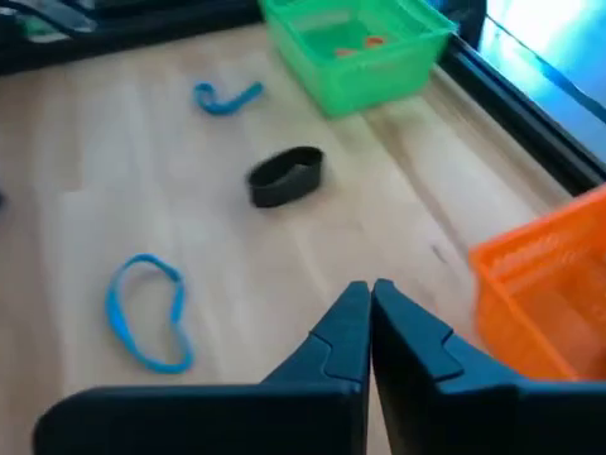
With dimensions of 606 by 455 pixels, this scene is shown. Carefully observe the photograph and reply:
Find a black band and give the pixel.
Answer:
[287, 176]

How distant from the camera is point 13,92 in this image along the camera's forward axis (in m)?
0.367

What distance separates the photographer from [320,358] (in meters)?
0.064

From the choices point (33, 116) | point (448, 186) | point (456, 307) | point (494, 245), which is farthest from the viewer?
point (33, 116)

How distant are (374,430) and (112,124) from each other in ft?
0.957

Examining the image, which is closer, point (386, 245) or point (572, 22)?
point (386, 245)

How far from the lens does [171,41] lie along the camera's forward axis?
0.406m

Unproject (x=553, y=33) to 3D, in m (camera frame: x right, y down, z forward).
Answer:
(1.265, -0.980, 1.963)

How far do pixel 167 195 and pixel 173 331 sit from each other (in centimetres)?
10.0

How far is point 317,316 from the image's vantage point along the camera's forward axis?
222 mm

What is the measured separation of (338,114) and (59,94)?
239 millimetres

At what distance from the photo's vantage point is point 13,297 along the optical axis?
243 mm

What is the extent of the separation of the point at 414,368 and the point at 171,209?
0.238 meters

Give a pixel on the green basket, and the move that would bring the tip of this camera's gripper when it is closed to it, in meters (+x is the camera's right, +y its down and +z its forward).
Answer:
(357, 37), offset (0.034, -0.201, 0.283)

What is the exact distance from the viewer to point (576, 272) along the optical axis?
22.1 centimetres

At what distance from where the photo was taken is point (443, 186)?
0.272m

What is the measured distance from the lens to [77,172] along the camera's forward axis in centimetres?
30.2

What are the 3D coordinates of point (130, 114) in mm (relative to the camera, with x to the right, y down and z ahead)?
(-138, -91, 340)

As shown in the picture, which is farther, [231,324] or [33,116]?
[33,116]
